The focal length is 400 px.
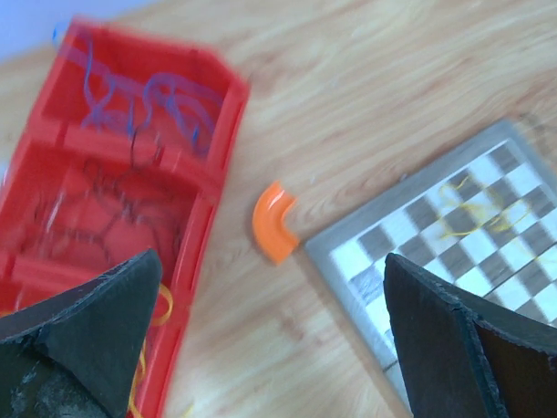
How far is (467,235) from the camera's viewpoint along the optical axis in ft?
1.362

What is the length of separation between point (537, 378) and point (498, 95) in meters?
0.518

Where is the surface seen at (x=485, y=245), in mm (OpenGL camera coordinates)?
(217, -38, -414)

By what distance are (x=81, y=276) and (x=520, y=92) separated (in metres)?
0.539

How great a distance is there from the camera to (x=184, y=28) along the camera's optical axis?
1.569 ft

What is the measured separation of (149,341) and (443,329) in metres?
0.308

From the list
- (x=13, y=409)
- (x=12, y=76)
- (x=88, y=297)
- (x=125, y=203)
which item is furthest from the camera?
(x=12, y=76)

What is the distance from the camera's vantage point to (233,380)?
380 millimetres

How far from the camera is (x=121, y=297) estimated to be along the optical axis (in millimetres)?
112

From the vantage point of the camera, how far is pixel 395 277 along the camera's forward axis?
0.450 feet

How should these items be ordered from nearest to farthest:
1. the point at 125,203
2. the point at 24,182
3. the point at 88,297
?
1. the point at 88,297
2. the point at 24,182
3. the point at 125,203

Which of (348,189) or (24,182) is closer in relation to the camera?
(24,182)

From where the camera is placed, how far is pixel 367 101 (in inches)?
18.71

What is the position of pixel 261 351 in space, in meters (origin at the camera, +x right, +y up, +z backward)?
(-0.017, -0.142, -0.389)

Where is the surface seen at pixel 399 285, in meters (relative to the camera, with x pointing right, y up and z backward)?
(0.040, -0.025, -0.131)

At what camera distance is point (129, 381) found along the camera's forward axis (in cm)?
12.0

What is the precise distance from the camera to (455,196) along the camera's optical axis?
42.6cm

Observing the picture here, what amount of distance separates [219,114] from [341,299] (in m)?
0.222

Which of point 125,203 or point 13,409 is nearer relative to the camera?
point 13,409

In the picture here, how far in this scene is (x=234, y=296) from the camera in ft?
1.316

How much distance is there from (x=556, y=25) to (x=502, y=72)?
0.386ft

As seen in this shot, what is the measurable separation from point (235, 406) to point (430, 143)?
35.9 cm
